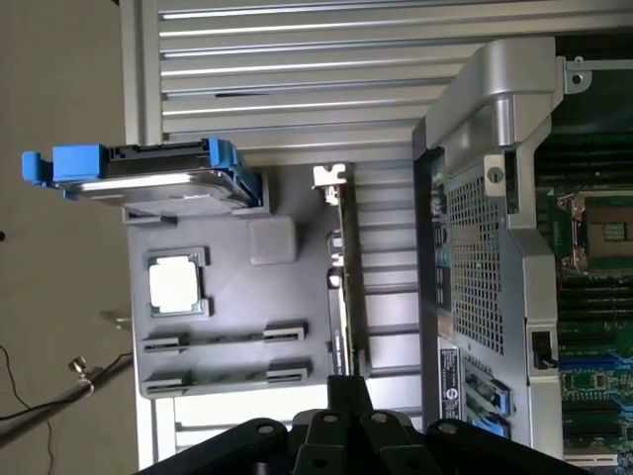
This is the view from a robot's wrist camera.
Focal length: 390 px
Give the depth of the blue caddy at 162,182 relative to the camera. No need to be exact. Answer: Around 22 cm.
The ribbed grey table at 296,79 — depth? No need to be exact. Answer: Around 38 cm.
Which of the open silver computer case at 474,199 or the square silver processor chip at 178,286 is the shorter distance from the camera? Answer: The open silver computer case.
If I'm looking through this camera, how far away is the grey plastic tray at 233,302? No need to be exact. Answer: Around 36 cm.
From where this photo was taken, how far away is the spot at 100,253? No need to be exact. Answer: Around 123 cm.
